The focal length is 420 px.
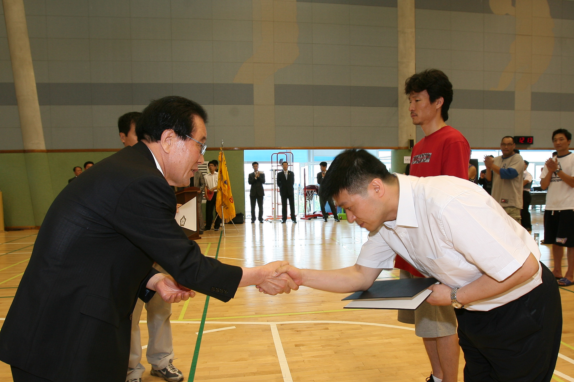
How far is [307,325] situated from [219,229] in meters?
8.26

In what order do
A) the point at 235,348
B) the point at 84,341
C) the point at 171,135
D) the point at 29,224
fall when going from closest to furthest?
the point at 84,341, the point at 171,135, the point at 235,348, the point at 29,224

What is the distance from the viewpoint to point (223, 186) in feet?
38.4

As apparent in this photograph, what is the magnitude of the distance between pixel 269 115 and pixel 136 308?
35.9 ft

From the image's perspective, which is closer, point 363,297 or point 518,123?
point 363,297

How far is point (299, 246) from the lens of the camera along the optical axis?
867 centimetres

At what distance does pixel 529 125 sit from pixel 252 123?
9718mm

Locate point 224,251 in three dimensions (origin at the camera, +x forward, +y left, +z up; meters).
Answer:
(8.38, 1.26, -1.24)

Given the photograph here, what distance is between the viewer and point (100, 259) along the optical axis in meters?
1.32

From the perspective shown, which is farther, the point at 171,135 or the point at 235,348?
the point at 235,348

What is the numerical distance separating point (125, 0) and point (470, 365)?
1424cm

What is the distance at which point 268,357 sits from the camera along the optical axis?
3.49 metres

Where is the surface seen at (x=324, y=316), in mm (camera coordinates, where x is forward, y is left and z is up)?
(4551, -414, -1406)

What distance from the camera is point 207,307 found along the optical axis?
5.04 meters

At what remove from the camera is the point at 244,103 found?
13343 millimetres

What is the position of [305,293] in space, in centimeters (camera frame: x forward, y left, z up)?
(556, -25, -140)

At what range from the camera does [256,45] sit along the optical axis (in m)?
13.4

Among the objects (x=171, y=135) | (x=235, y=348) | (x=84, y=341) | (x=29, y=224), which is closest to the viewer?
(x=84, y=341)

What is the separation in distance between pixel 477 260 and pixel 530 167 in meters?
17.7

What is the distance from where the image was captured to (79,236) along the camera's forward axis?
1314 mm

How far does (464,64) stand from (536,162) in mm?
5275

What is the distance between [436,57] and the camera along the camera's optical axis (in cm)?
1394
